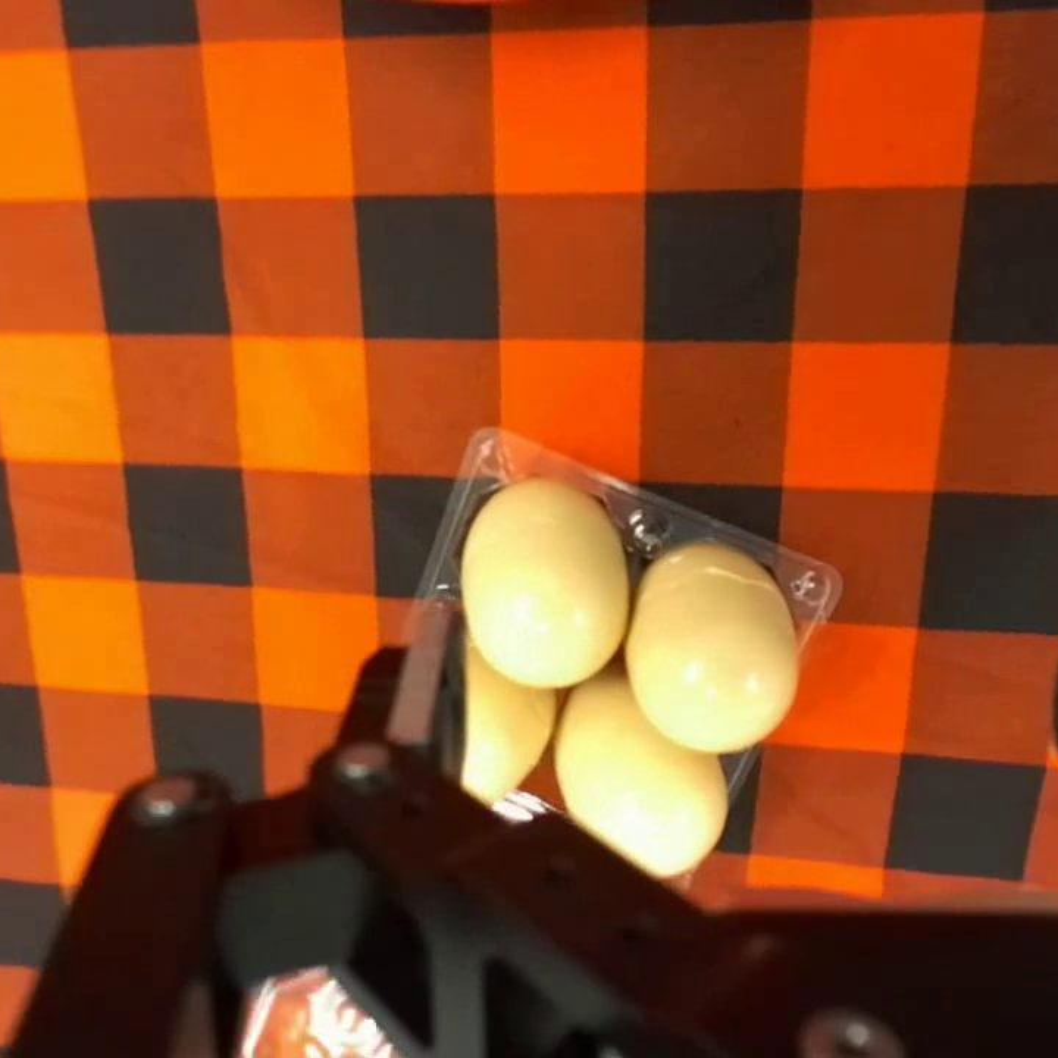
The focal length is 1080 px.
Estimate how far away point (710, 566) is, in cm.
27.7
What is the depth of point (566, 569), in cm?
26.9
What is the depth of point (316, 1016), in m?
0.389
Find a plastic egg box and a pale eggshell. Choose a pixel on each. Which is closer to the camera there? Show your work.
Plastic egg box: at (503, 457), depth ≈ 31.4 cm
Pale eggshell: at (641, 788), depth ≈ 27.5 cm
Compare the depths: 27.5 < 31.4
Closer: pale eggshell
